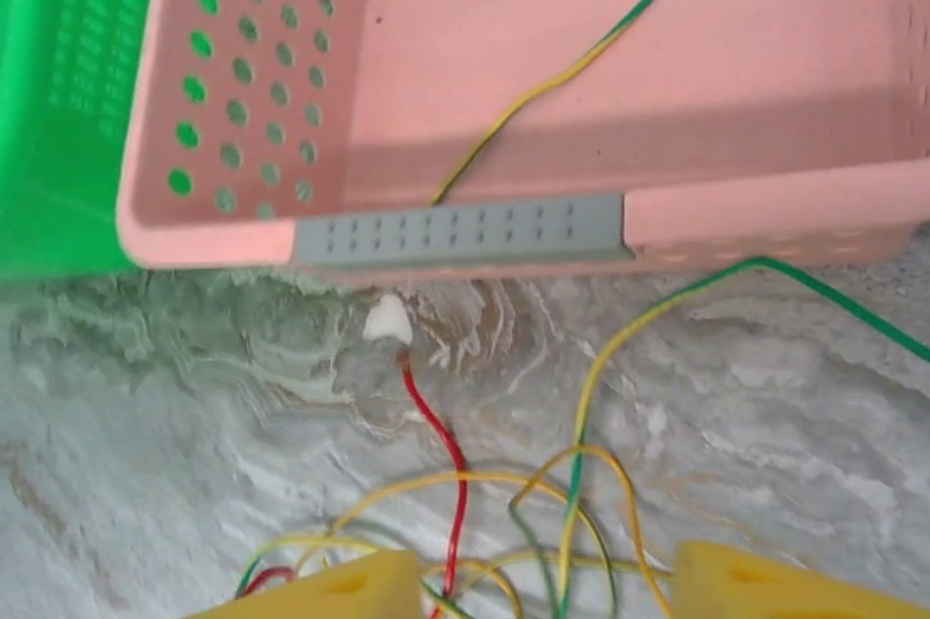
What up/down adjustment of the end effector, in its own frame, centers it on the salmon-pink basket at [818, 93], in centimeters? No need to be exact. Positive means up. 5
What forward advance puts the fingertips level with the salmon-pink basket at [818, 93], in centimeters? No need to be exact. 13
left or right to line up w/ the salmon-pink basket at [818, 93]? right
